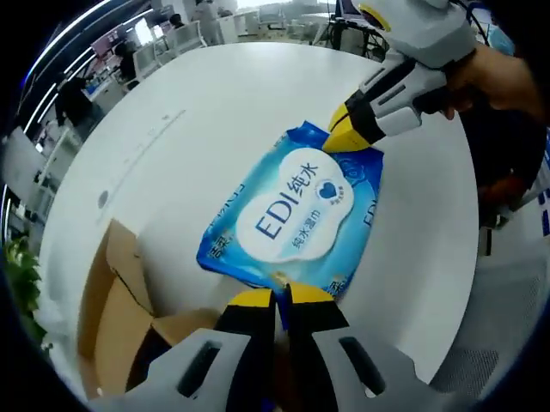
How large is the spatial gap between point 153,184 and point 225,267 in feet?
0.65

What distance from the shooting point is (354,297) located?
0.475ft

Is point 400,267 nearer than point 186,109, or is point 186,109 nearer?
point 400,267

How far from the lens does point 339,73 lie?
1.027 ft

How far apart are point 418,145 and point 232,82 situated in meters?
0.38

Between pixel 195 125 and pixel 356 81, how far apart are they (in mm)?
332

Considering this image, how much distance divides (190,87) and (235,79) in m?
0.13

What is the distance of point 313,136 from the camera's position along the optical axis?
0.561 feet

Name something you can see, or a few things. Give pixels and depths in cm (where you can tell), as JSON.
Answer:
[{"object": "open brown cardboard box", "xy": [112, 310]}, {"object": "soft blue wipes pack", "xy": [296, 219], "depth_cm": 13.8}, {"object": "white table", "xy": [214, 111], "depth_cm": 27.5}]

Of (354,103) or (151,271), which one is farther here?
(151,271)

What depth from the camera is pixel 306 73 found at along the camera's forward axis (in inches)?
12.36

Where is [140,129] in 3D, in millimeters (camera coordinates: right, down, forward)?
(-323, -172, 294)

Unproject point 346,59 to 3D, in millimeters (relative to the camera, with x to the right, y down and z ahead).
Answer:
(179, -399, 357)

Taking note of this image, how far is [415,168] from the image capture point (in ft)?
0.65

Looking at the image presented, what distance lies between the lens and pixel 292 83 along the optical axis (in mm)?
295

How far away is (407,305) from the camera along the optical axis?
13.2 centimetres

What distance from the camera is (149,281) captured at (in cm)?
16.1

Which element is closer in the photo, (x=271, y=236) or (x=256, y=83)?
(x=271, y=236)
